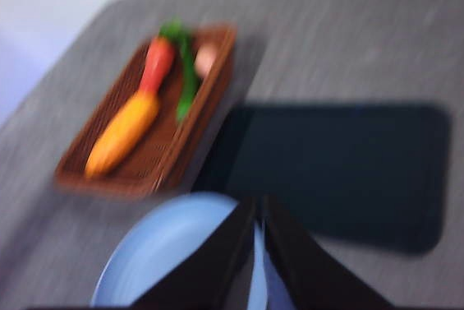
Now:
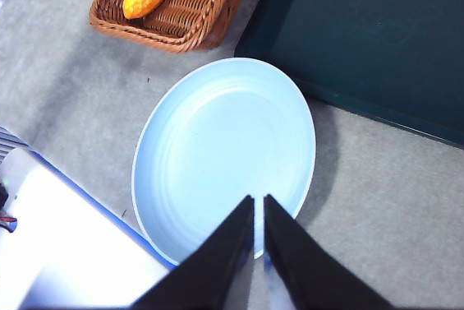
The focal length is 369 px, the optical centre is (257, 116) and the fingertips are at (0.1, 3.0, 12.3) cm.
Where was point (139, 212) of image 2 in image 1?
out of view
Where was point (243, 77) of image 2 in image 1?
[201, 211]
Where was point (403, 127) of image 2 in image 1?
[341, 240]
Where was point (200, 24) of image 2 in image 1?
[159, 171]
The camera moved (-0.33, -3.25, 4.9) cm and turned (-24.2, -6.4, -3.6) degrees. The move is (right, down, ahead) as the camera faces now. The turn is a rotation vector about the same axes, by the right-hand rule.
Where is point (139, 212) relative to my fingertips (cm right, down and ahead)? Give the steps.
Same point in image 1: out of view, so can't triangulate
Estimated depth: about 35.4 cm
Right of the camera = (x - centre x) * depth / focal length = (139 - 257) * 35.4 / 369 = -11.3 cm
Down from the camera = (y - centre y) * depth / focal length = (212 - 116) * 35.4 / 369 = 9.2 cm
From the fingertips = (right, down, depth) - fingertips = (-11.3, 9.2, 35.4) - (0.1, 3.0, 12.3) = (-11.4, 6.2, 23.1) cm
Between the fingers? no
